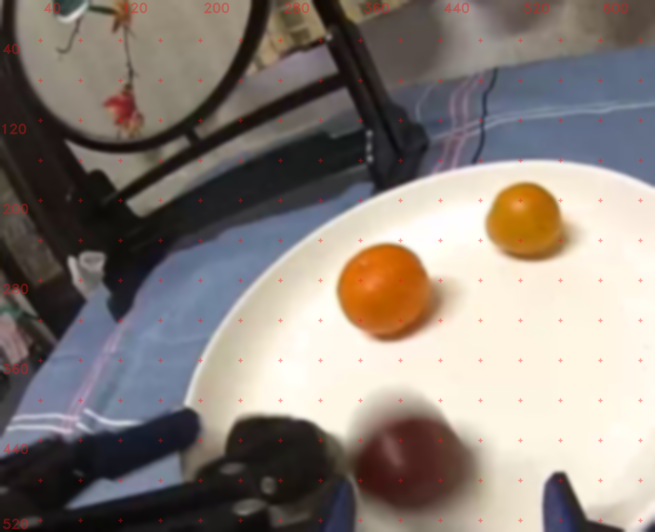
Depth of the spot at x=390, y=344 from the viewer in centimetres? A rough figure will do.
24 centimeters
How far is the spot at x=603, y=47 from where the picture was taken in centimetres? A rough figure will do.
82 centimeters
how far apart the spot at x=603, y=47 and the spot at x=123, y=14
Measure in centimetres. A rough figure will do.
88 centimeters
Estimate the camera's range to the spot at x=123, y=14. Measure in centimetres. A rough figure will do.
38 centimeters
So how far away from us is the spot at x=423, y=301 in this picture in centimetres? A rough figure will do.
23 centimeters
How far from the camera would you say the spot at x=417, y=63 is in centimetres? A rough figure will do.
100 centimeters
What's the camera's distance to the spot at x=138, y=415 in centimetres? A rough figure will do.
33 centimeters
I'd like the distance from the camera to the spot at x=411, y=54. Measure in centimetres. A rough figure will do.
99 centimeters
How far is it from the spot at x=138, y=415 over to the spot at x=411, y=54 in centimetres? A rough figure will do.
92 centimeters
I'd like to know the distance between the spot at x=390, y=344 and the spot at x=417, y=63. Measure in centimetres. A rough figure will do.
91 centimeters
